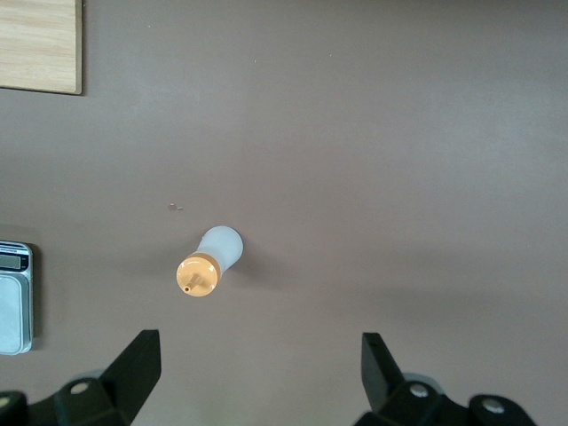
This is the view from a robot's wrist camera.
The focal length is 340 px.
Q1. Left/right offset of the bottle @ [201, 270] with respect to the end effector (millimeters)?
A1. 93 to the left

Q2. Measured only along the gripper's pointing direction, how far away from the fingertips is the bottle @ [201, 270] (millimeters)? Number only.
A2. 268

